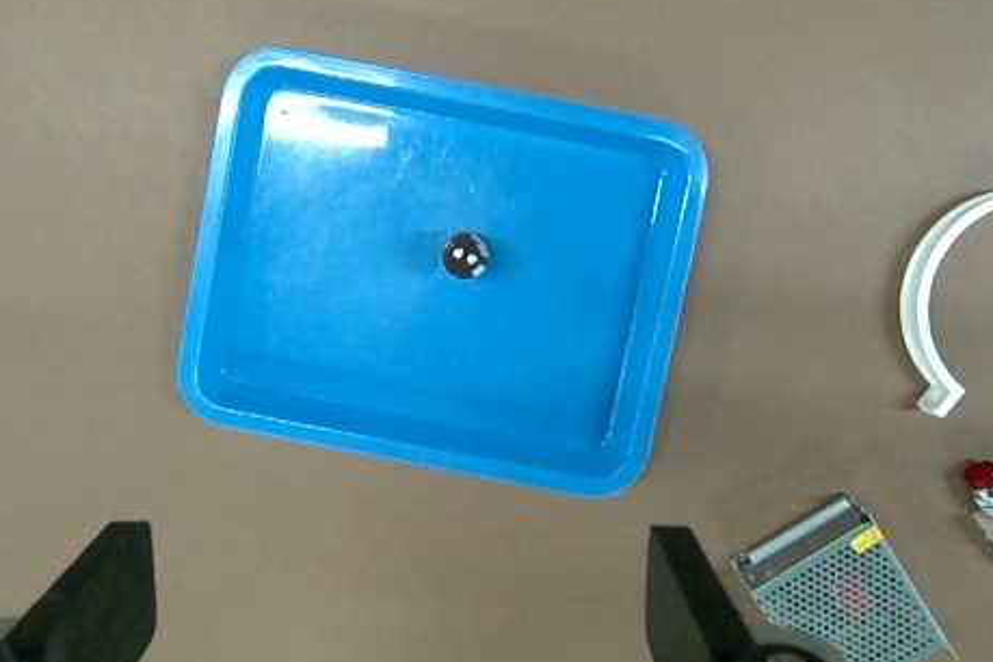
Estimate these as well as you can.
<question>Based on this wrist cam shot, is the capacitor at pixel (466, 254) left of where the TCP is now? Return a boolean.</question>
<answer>False</answer>
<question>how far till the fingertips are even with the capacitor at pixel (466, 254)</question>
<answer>The capacitor at pixel (466, 254) is 38.8 centimeters ahead.</answer>
